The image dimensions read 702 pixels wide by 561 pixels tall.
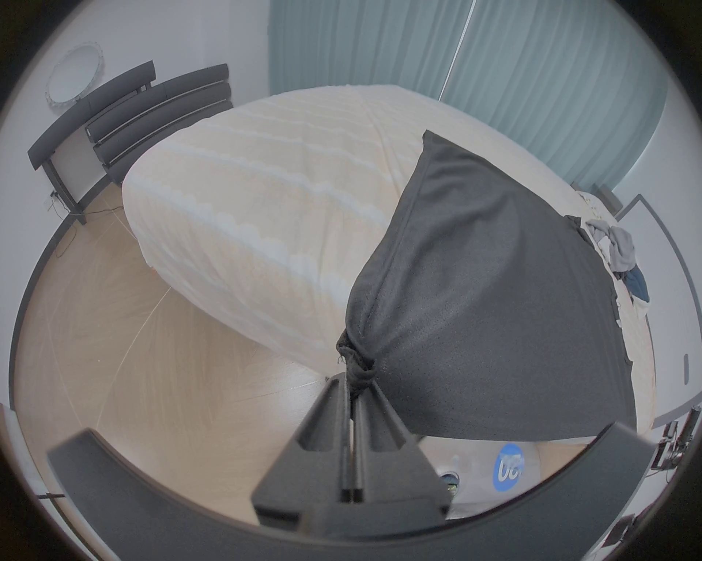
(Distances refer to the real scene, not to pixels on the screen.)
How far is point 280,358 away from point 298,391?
0.330 ft

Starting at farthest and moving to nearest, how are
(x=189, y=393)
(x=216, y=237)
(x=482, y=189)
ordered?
(x=189, y=393)
(x=482, y=189)
(x=216, y=237)

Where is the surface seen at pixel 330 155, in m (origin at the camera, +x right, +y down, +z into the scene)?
(-0.023, -0.151, 0.202)

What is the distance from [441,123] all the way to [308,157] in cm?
49.0

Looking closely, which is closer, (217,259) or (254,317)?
(217,259)

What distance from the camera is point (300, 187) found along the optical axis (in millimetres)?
164

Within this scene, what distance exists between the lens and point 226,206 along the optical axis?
0.145 metres

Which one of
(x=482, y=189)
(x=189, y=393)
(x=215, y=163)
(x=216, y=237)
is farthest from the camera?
(x=189, y=393)

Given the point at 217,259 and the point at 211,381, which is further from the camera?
the point at 211,381

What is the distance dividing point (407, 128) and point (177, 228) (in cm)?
42.5

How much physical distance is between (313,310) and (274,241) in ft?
0.199

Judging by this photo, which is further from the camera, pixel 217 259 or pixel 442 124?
pixel 442 124

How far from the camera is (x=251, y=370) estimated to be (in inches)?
17.51

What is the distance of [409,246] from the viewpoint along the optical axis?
13.9 centimetres

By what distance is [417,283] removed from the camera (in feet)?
0.428

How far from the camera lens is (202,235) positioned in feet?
0.473

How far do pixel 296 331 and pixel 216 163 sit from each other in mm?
213

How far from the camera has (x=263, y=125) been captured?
9.34 inches

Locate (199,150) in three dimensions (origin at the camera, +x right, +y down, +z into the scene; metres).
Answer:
(-0.204, -0.177, 0.182)

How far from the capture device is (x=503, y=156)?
1.312 ft

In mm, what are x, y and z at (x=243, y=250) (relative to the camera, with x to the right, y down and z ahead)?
(-85, -25, 139)

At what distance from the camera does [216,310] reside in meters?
0.252

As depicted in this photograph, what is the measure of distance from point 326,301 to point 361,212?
8.3 centimetres
